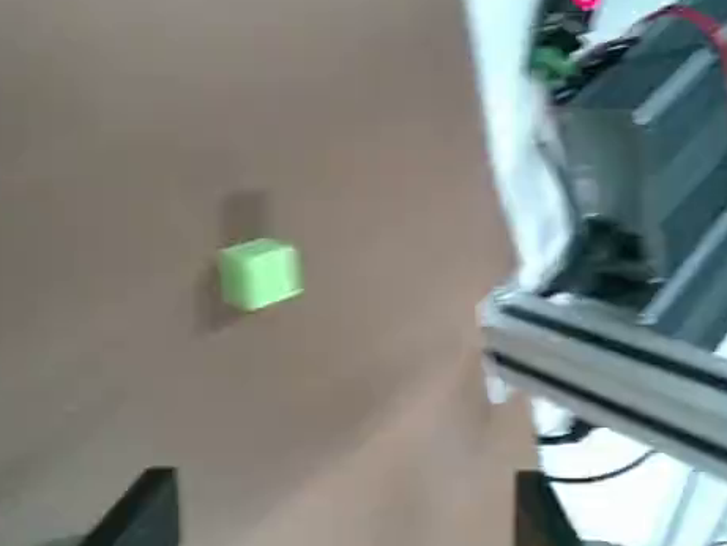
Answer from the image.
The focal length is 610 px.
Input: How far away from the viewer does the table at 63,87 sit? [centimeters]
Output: About 19.4 centimeters from the camera.
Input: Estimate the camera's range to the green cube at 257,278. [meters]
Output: About 0.222 meters from the camera.
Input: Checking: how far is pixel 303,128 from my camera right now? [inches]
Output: Around 9.9 inches.
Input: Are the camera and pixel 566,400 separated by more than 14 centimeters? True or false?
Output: True.
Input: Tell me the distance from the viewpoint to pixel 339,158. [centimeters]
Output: Estimated at 26.5 centimeters.
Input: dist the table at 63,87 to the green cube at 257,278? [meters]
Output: Looks like 0.087 meters.
